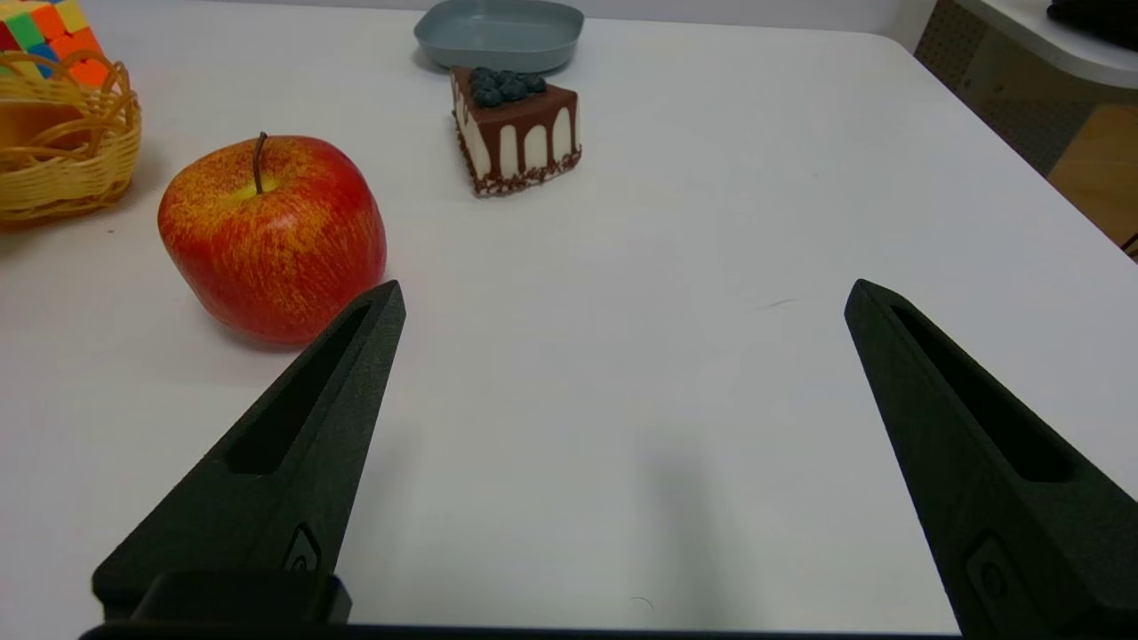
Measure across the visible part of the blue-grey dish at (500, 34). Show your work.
Physical span: about 13.7 cm
Edges: (415, 36), (578, 36)
Span in pixels = 578 - 415 = 163 px
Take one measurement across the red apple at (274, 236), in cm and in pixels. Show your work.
Physical span: about 7.4 cm
Edges: (194, 291), (362, 176)
Span in pixels = sqrt((362 - 194)^2 + (291 - 176)^2) = 204 px
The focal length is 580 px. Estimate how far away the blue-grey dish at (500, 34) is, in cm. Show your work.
Depth = focal length * physical span / span in pixels = 580 * 13.7 / 163 = 48.7 cm
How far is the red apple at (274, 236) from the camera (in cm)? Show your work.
Depth = focal length * physical span / span in pixels = 580 * 7.4 / 204 = 21.0 cm
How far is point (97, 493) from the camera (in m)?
0.192
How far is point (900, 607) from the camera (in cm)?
17.4
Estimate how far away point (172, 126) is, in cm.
37.9
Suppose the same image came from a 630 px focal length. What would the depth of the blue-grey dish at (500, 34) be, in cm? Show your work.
Depth = focal length * physical span / span in pixels = 630 * 13.7 / 163 = 53.0 cm
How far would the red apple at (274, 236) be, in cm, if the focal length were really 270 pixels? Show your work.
Depth = focal length * physical span / span in pixels = 270 * 7.4 / 204 = 9.8 cm
